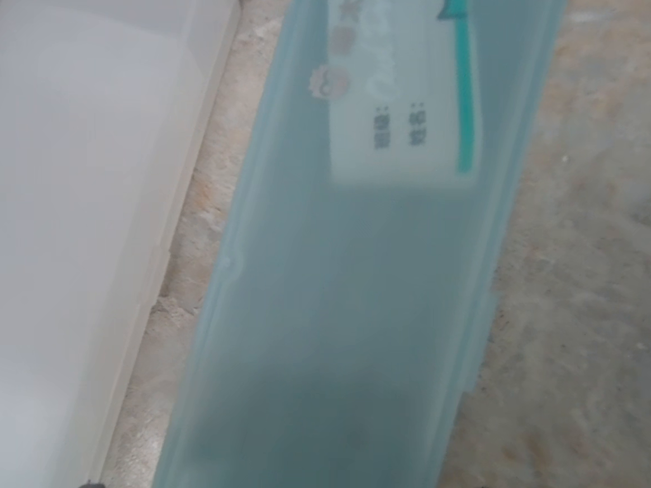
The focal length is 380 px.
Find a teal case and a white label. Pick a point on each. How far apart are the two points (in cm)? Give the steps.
Teal case: at (317, 312), depth ~ 11.1 cm
White label: at (398, 66), depth ~ 11.1 cm
Offset across the image ~ 7.2 cm
Depth offset = 11.1 - 11.1 = 0.0 cm
Total distance = sqrt(offset across the image**2 + depth offset**2) = sqrt(7.2**2 + 0.0**2) = 7.2 cm
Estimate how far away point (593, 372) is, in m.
0.109
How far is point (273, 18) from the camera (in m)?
0.139
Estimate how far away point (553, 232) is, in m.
0.115
